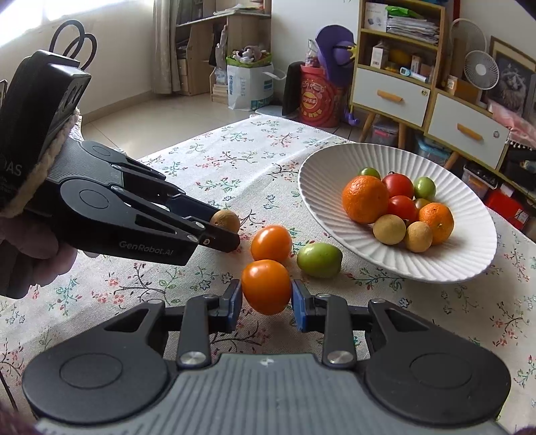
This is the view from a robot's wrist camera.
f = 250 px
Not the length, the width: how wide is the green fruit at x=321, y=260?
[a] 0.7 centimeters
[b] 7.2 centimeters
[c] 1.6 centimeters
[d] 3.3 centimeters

d

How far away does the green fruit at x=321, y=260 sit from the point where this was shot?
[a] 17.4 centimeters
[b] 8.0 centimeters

a

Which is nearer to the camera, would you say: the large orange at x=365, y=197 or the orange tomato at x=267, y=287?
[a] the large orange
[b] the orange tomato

b

